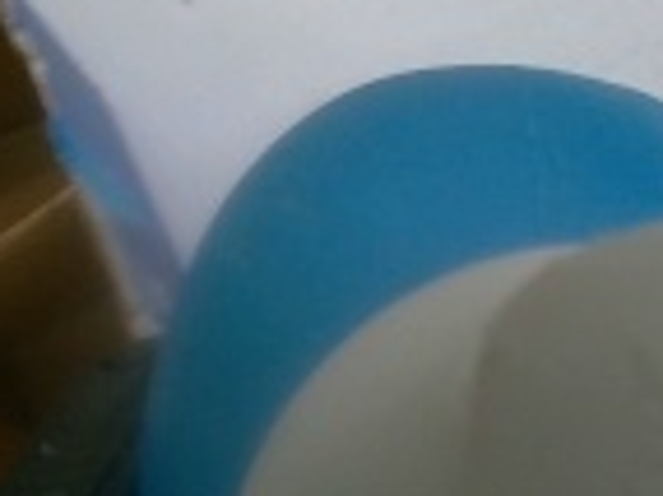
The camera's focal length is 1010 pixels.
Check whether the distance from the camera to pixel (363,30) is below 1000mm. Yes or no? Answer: Yes.
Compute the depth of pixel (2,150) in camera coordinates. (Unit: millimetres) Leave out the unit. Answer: 488
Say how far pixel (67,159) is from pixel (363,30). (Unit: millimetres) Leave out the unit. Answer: 212
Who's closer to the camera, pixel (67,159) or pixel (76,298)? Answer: pixel (67,159)
